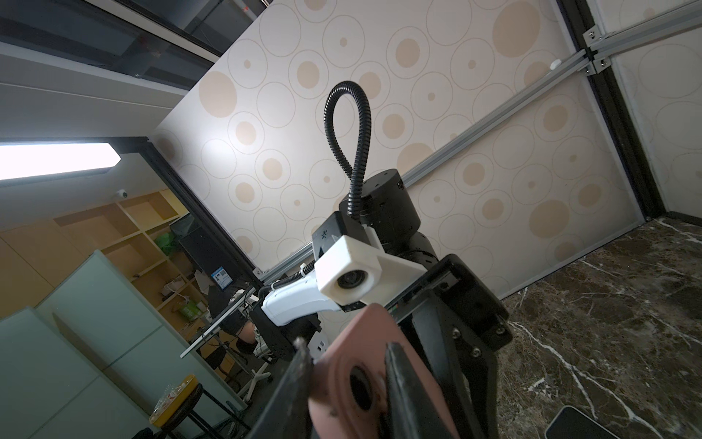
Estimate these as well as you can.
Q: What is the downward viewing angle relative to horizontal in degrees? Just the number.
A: 14
